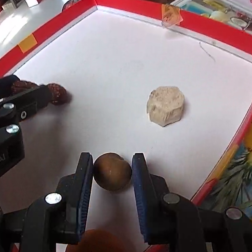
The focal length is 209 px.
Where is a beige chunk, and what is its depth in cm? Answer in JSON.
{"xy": [165, 106], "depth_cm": 14.0}
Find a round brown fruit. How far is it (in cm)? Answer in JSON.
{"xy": [112, 174], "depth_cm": 12.0}
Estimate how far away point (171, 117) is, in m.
0.144
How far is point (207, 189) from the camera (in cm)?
9.4
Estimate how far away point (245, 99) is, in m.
0.147
